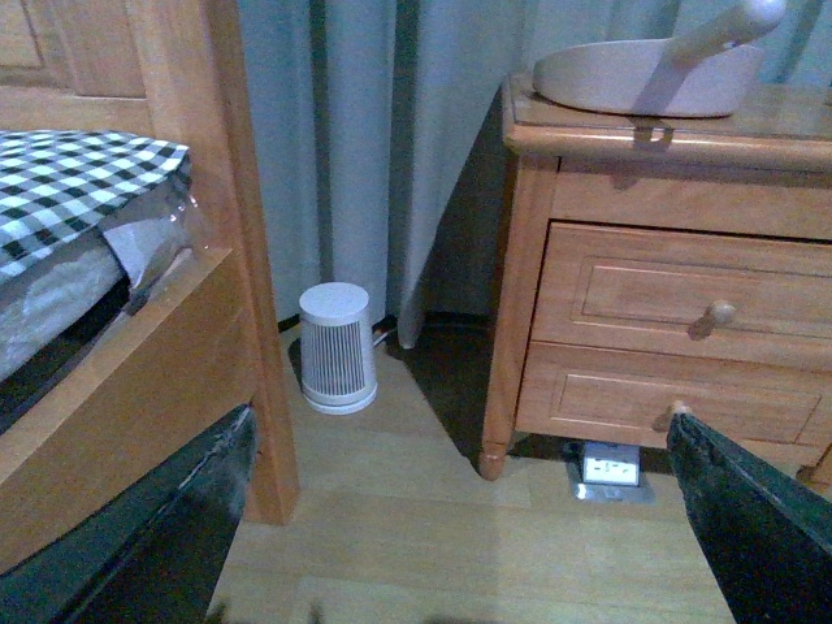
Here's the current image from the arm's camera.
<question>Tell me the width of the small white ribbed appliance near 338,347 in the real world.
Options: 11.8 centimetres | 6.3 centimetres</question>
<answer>11.8 centimetres</answer>
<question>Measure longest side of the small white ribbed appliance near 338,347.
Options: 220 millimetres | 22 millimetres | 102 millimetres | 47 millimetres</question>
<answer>220 millimetres</answer>
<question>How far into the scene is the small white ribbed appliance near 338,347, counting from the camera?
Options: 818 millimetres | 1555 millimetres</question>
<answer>818 millimetres</answer>
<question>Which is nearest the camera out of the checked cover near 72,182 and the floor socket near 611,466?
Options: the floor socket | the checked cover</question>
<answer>the checked cover</answer>
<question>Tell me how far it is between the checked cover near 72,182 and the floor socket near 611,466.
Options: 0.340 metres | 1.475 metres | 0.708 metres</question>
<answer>0.708 metres</answer>
